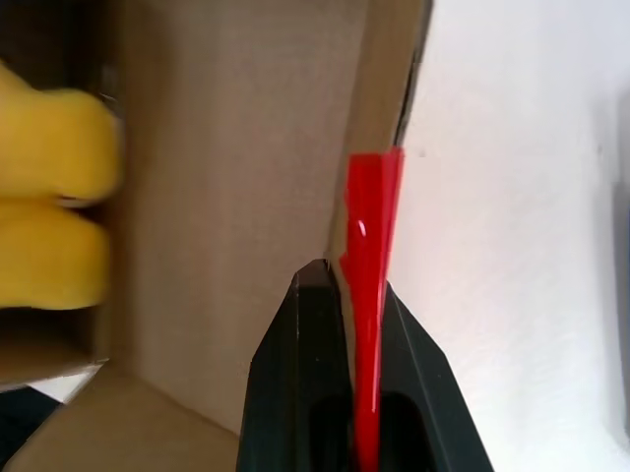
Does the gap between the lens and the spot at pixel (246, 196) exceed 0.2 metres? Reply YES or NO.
NO
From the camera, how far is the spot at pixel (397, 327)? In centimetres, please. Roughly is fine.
Estimated at 7 centimetres.
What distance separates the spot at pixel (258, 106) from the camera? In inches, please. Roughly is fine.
Estimated at 5 inches.
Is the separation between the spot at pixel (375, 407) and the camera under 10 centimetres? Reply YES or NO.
YES
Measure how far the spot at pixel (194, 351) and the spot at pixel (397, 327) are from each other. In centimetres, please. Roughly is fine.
It's about 10 centimetres.
